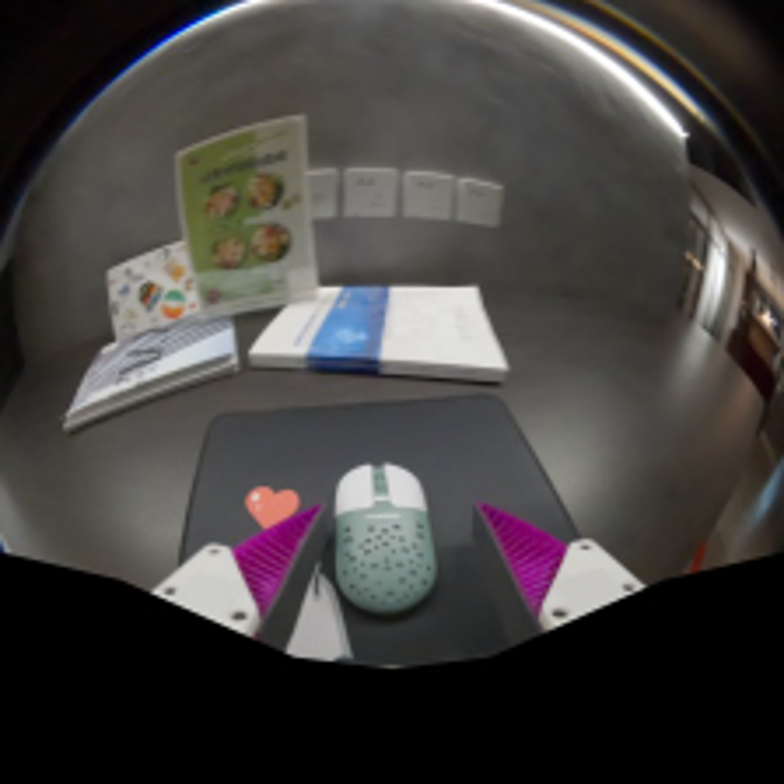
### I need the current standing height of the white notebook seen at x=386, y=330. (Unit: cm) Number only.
4

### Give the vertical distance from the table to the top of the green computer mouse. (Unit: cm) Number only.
4

